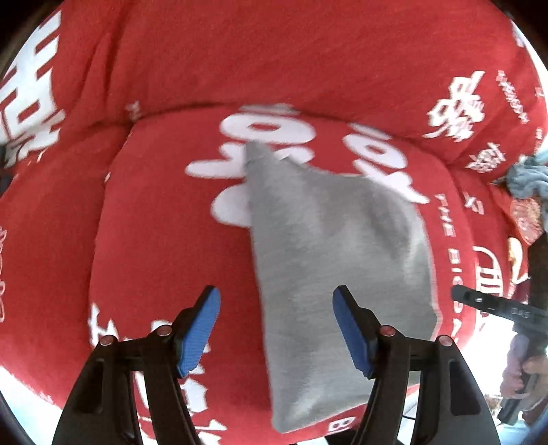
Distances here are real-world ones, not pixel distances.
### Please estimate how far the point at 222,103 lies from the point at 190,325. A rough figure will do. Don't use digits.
Thirty-one centimetres

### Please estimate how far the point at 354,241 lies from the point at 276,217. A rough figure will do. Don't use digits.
Eight centimetres

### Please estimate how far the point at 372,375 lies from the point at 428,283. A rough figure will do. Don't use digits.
Twenty-one centimetres

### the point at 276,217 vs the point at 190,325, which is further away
The point at 276,217

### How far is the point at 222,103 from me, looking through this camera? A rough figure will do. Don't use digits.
Twenty-seven centimetres

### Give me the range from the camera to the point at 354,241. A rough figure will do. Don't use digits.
Nineteen centimetres

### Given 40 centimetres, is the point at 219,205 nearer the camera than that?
Yes

